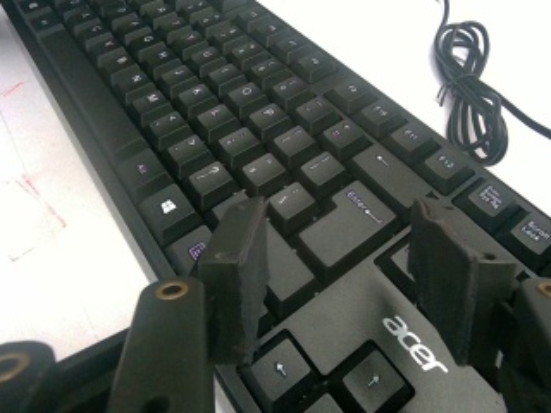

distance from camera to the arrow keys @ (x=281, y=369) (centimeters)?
10.9
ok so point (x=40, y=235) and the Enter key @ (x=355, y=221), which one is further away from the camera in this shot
point (x=40, y=235)
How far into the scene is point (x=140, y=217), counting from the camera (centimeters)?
14.7
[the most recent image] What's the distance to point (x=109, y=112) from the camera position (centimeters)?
17.9
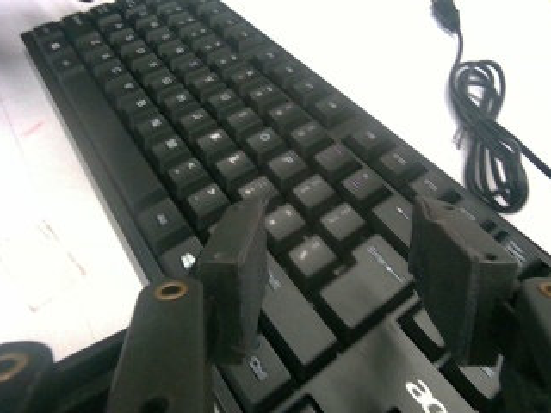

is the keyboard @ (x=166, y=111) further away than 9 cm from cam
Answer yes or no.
yes
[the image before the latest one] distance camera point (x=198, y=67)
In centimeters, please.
19.2
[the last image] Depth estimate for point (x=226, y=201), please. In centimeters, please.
15.8
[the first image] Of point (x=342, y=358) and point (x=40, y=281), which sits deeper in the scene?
point (x=40, y=281)
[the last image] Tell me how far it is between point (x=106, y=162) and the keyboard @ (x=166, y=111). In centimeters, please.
4.1
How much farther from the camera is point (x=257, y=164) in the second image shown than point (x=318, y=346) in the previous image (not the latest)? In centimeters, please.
5.9
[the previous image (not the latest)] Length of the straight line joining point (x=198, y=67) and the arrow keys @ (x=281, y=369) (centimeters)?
14.9
